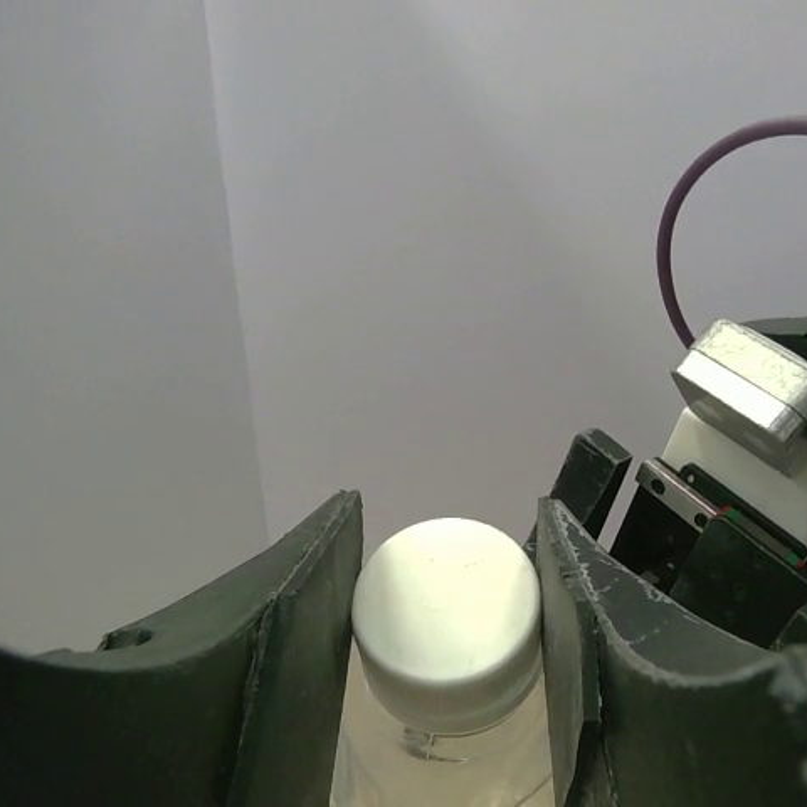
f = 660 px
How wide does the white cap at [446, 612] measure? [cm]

approximately 3.5 cm

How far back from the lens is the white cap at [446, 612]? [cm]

approximately 12.5 cm

